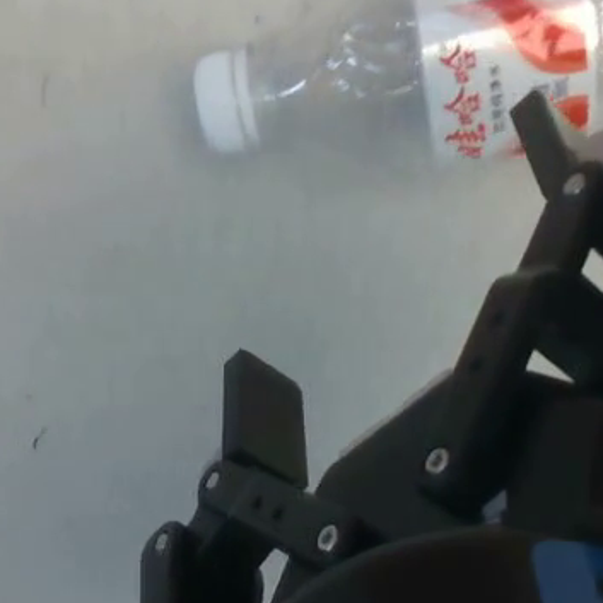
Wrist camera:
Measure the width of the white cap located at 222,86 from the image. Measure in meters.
0.018 meters

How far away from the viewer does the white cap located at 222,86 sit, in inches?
13.0 inches

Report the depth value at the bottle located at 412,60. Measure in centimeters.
30.6 centimeters

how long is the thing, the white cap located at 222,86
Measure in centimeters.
3.2 centimeters

